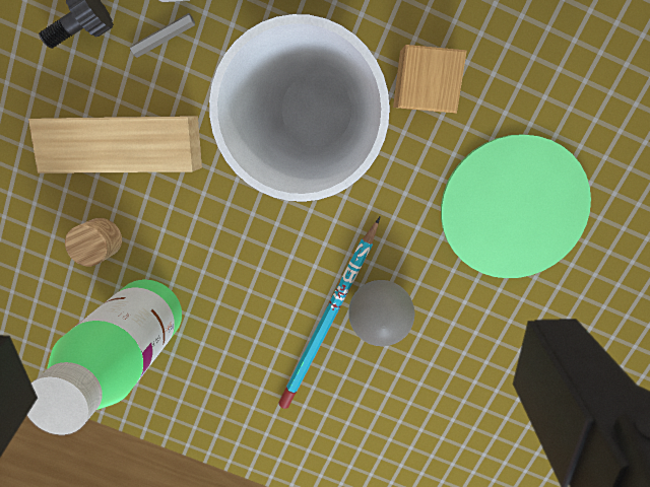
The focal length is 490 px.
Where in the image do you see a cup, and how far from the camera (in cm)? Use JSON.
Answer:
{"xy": [299, 108], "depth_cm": 28.0}

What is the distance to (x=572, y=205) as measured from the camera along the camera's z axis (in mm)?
288

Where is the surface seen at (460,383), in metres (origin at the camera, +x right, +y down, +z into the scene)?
(0.091, 0.094, 0.328)

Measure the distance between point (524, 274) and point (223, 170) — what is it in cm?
19.6

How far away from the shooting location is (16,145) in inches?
11.72

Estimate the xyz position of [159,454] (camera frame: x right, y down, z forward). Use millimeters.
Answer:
(-226, 288, 666)

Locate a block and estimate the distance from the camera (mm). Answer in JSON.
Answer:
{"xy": [116, 144], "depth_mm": 274}

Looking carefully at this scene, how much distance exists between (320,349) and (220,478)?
0.449 metres

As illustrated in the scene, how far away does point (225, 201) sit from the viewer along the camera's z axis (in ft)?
0.989

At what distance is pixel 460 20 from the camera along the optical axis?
0.879 ft

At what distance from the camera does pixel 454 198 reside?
0.290 meters

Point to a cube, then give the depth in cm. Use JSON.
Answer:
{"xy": [430, 78], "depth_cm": 24.8}

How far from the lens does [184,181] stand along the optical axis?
299 millimetres

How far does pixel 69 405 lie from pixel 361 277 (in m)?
0.173

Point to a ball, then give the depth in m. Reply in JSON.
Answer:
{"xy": [381, 312], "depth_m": 0.276}

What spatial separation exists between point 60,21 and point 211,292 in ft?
0.576

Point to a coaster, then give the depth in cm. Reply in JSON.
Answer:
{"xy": [515, 206], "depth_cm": 29.0}

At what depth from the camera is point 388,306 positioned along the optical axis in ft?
0.906

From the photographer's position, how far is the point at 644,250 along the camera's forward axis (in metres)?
0.298

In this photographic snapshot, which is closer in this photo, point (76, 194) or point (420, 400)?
point (76, 194)

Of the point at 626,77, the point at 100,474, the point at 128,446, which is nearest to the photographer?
the point at 626,77

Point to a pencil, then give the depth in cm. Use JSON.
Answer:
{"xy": [328, 316], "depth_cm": 31.1}
